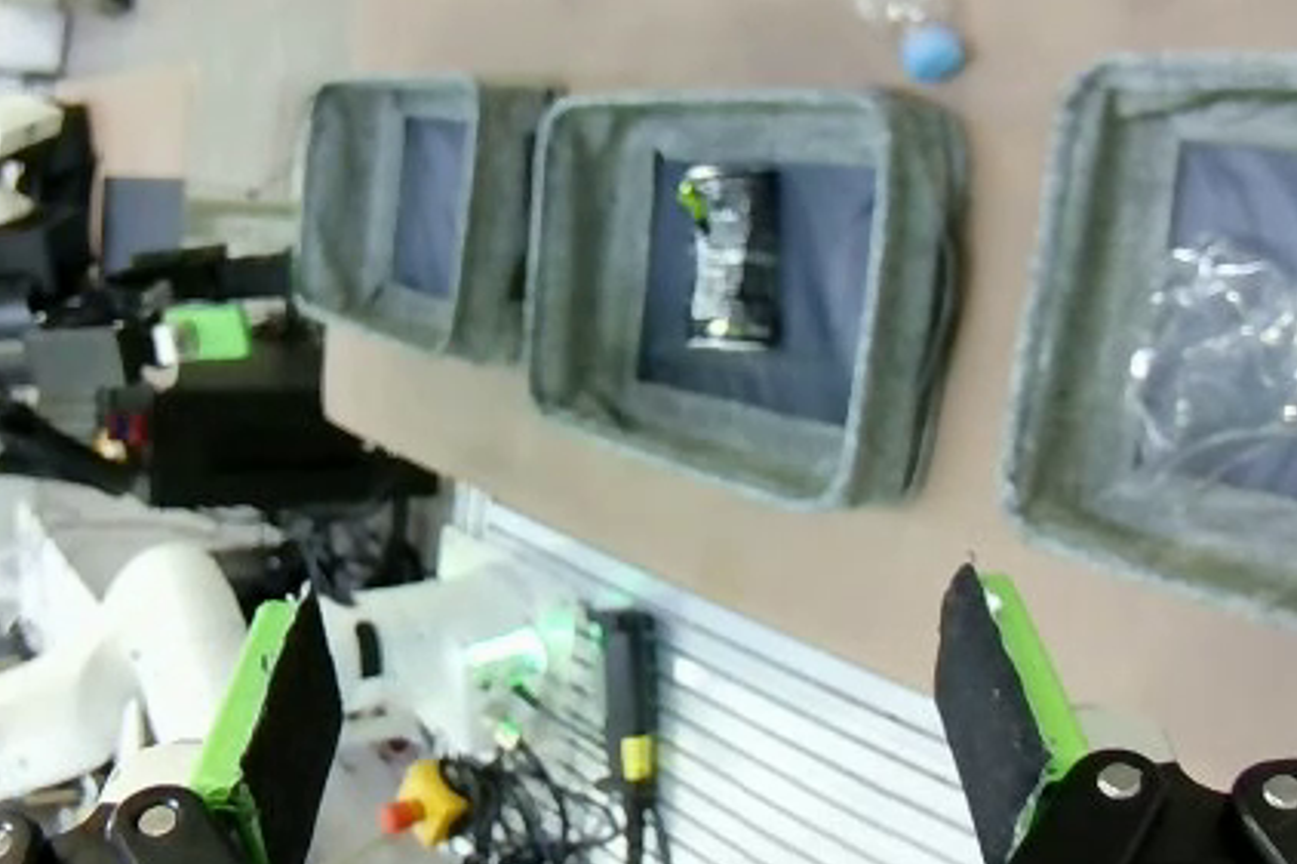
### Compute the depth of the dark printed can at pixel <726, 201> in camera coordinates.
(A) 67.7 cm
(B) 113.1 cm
(A) 67.7 cm

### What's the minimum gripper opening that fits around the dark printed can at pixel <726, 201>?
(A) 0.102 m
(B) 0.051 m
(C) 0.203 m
(B) 0.051 m

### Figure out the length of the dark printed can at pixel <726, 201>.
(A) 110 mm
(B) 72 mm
(A) 110 mm

